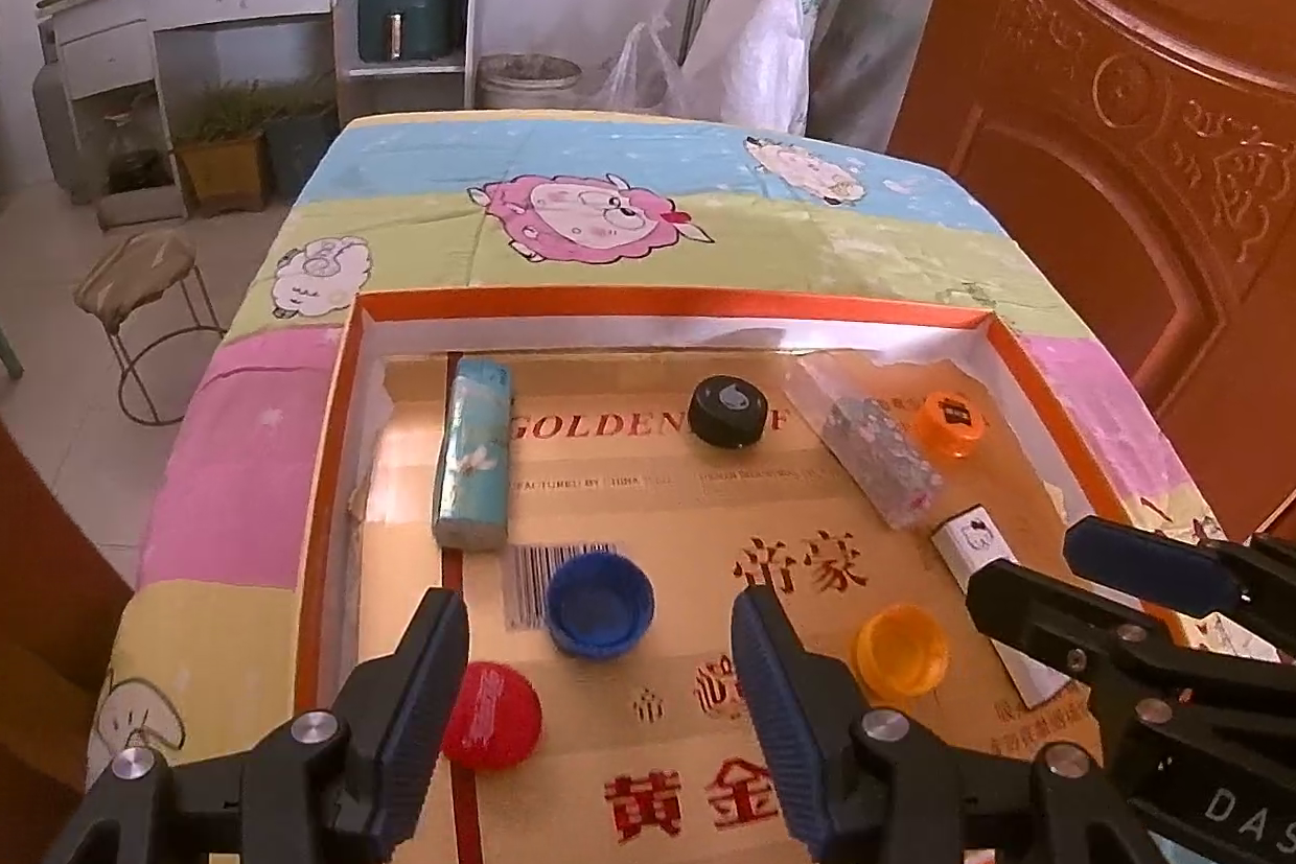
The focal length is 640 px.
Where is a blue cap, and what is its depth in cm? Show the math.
Position in the image: (601, 603)
Opposite edges: (546, 605), (653, 605)
Size in the image = 653 - 546 = 107 px
True size ≈ 3.0 cm
Depth = focal length * true size / size in the image = 640 * 3.0 / 107 = 17.9 cm
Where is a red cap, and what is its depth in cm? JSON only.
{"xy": [496, 711], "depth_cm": 15.0}
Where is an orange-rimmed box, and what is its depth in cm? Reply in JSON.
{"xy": [612, 863], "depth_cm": 14.0}
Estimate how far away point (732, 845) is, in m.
0.146
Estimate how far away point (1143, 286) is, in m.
0.496
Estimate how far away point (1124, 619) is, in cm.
9.5
